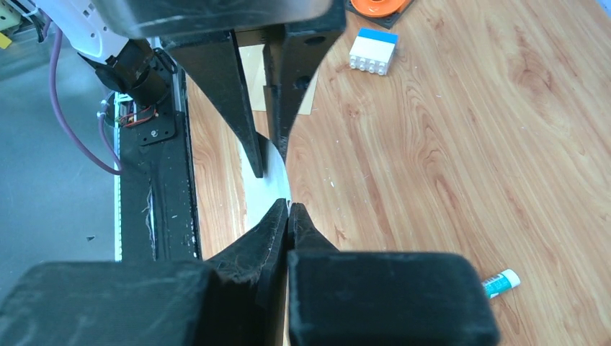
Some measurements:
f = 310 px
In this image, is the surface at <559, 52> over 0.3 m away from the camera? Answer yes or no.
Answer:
Yes.
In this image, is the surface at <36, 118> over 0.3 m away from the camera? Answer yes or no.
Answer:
Yes.
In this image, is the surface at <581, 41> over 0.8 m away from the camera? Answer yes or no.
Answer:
No.
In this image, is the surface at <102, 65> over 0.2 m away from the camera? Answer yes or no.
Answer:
Yes.
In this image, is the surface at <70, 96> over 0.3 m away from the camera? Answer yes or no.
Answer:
Yes.
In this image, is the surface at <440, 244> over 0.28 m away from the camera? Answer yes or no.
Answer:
Yes.
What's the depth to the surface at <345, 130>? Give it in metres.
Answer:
0.487
